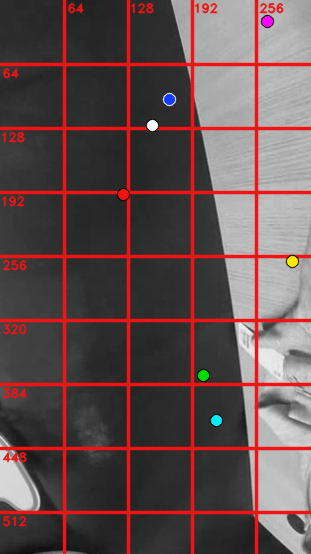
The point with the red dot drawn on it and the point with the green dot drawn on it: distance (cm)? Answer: Around 27 cm
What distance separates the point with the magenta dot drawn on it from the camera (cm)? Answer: Around 19 cm
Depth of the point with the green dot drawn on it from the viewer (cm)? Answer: Around 43 cm
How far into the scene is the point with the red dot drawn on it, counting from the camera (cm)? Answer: Around 35 cm
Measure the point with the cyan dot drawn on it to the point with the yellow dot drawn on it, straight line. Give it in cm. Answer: Around 28 cm
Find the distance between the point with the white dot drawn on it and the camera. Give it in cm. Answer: Around 35 cm
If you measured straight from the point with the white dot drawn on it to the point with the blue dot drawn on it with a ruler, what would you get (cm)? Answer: Around 4 cm
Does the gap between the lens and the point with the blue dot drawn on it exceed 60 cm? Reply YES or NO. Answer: NO
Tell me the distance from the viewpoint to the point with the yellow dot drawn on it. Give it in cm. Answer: Around 27 cm
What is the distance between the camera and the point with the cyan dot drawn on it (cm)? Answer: Around 43 cm
